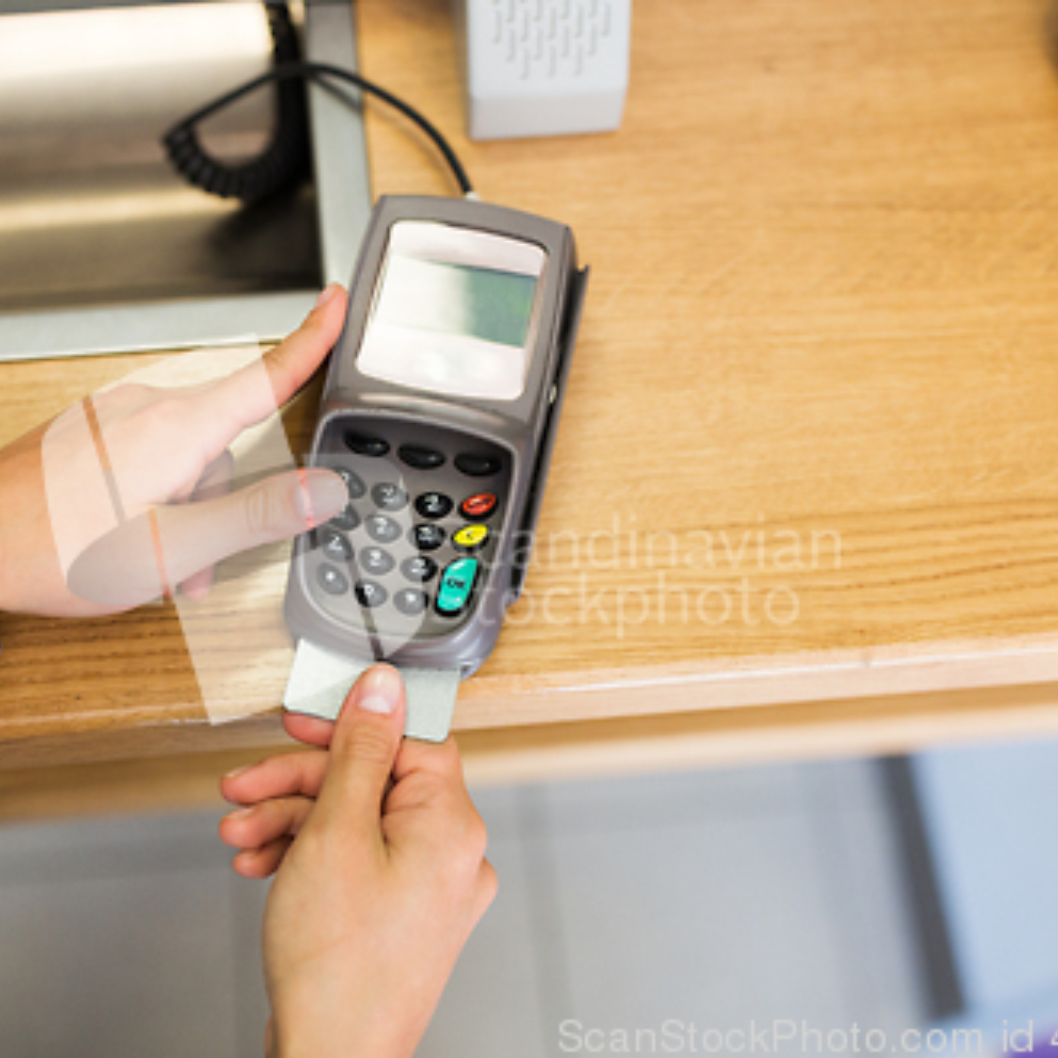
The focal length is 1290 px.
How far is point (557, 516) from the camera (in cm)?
45.2
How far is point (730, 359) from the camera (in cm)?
47.6
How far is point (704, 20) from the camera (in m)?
0.53
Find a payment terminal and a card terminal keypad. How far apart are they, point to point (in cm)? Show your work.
Payment terminal: at (439, 433), depth ≈ 43.0 cm
Card terminal keypad: at (407, 525), depth ≈ 43.1 cm
Offset across the image ≈ 3.3 cm
Depth offset = 43.1 - 43.0 = 0.1 cm
Straight-line distance = √(offset across the image² + depth offset²) = √(3.3² + 0.1²) = 3.3 cm
